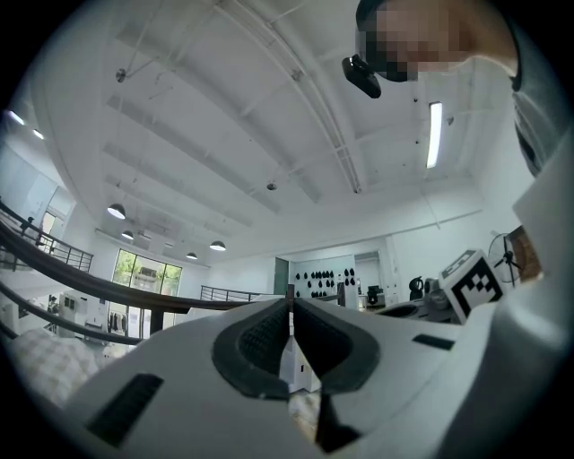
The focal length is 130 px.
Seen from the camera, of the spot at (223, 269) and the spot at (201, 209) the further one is the spot at (223, 269).
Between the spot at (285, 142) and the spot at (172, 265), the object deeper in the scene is the spot at (172, 265).
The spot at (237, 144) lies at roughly two hundred thirty-eight centimetres from the camera.
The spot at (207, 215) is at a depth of four hundred forty-two centimetres.
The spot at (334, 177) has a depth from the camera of three hundred twelve centimetres.
